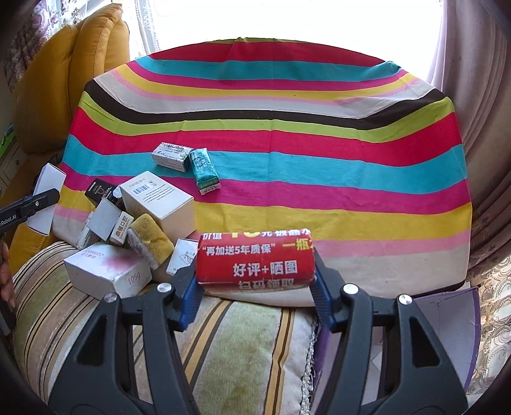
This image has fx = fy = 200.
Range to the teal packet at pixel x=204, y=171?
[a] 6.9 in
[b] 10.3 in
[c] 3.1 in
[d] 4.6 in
b
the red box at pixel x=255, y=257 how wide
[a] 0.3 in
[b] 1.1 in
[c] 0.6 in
b
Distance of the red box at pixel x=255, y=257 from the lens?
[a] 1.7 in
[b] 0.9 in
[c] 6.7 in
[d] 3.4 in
d
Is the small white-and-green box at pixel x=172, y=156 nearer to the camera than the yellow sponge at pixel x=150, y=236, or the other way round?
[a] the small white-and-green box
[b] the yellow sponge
b
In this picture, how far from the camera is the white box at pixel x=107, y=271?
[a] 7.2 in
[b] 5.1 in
b
